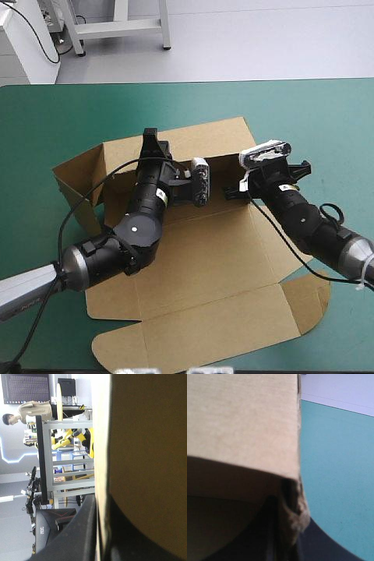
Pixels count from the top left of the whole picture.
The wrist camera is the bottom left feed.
pixel 117,506 depth - 0.1 m.
nearer to lens (pixel 69,548 / pixel 11,460) - Pixel 69,548.
pixel 68,389 or pixel 13,468 farther away - Pixel 13,468.
pixel 57,518 distance from viewpoint - 1.4 m.
